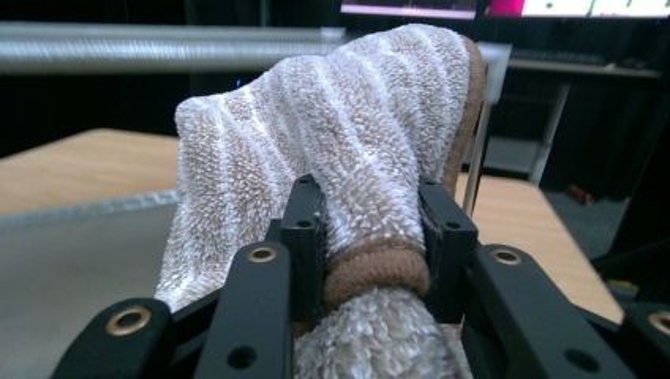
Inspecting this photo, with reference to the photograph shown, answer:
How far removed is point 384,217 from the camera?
0.08 meters

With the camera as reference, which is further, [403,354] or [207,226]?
[207,226]

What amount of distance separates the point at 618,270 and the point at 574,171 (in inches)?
34.03

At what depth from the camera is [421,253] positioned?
82 mm

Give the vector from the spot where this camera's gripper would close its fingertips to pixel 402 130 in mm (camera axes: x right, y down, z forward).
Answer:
(15, -28, 11)

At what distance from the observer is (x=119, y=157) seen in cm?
55.4

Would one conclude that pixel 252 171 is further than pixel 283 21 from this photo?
No

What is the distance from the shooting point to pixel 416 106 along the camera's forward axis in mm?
132

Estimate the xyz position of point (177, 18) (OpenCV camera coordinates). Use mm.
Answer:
(-601, -658, 1310)

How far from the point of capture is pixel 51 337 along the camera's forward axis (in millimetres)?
247

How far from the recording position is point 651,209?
3.416ft

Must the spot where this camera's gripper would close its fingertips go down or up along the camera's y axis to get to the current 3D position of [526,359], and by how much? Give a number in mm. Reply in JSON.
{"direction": "down", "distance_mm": 19}

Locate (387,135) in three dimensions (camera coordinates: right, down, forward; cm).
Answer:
(1.7, -1.7, 10.8)

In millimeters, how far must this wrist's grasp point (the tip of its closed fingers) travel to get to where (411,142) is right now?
35

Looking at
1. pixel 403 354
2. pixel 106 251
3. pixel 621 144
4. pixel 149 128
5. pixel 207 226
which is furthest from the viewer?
pixel 621 144

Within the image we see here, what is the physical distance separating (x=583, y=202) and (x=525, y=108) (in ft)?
2.31

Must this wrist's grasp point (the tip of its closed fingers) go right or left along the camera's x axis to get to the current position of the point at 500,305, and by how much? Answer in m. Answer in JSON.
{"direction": "right", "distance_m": 0.020}

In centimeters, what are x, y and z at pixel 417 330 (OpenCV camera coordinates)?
(1.7, 2.9, 7.0)

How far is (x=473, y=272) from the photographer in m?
0.07

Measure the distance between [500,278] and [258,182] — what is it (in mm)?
82

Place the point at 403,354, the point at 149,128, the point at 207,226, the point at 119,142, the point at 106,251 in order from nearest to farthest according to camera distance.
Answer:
the point at 403,354 < the point at 207,226 < the point at 106,251 < the point at 119,142 < the point at 149,128

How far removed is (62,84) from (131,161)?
1.03 metres

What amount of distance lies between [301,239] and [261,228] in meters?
0.04

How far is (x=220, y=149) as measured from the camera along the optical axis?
0.13m

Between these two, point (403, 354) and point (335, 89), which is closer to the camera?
point (403, 354)

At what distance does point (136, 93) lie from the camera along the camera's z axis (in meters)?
1.45

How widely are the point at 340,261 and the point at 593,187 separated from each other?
226.3cm
